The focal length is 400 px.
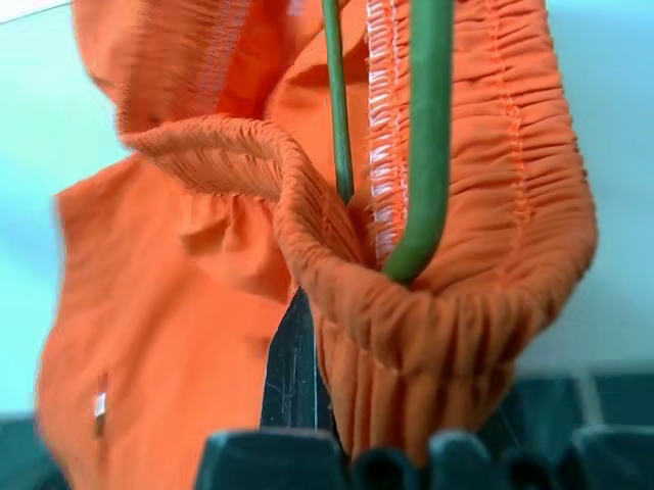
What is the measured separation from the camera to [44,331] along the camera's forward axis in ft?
0.951

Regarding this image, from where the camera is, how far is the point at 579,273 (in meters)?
0.090

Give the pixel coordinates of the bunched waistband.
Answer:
(408, 336)

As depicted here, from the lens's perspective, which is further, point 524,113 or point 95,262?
point 95,262

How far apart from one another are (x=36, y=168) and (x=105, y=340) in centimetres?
20.5

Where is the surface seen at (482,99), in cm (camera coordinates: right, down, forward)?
(3.6, -3.2, 9.0)

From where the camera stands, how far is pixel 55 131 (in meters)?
0.363

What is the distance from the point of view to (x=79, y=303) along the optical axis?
0.263 m

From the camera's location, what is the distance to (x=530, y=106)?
0.087m

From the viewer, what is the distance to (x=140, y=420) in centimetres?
21.8

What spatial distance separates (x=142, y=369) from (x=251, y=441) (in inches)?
7.97

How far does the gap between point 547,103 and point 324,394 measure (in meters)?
0.077

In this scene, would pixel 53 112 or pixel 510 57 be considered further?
pixel 53 112

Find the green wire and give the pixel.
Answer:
(425, 153)

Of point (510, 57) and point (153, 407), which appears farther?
point (153, 407)

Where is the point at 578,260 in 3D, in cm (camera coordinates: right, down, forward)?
(5.7, 0.4, 8.9)

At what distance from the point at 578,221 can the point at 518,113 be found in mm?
28

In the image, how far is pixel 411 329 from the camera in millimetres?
80

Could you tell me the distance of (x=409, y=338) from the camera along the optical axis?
8.0cm
